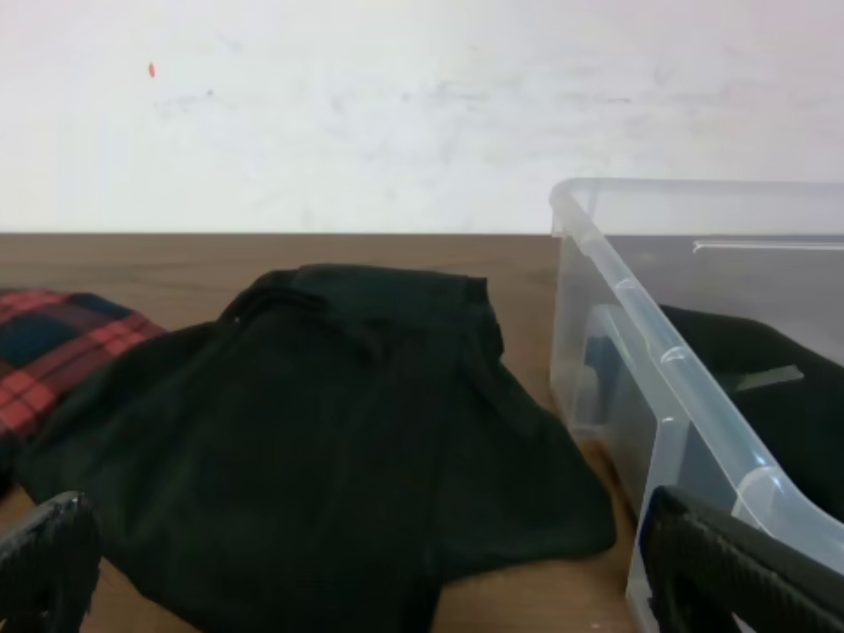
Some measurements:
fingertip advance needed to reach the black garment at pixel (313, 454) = 15 cm
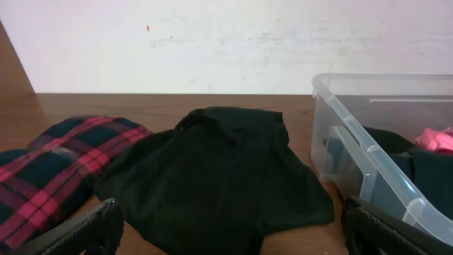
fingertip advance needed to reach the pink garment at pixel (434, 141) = 18 cm
